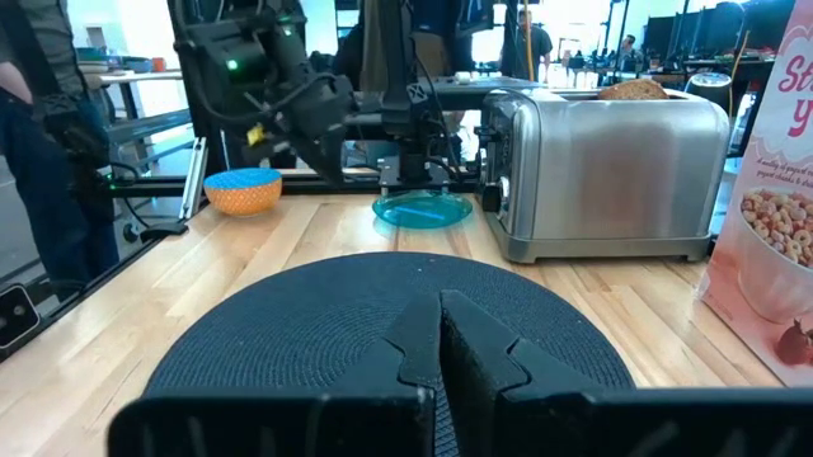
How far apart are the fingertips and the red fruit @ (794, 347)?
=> I'd put it at 36.0 centimetres.
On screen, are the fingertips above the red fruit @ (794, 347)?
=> Yes.
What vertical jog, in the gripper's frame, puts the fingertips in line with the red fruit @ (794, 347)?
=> Shift 13.7 centimetres down.
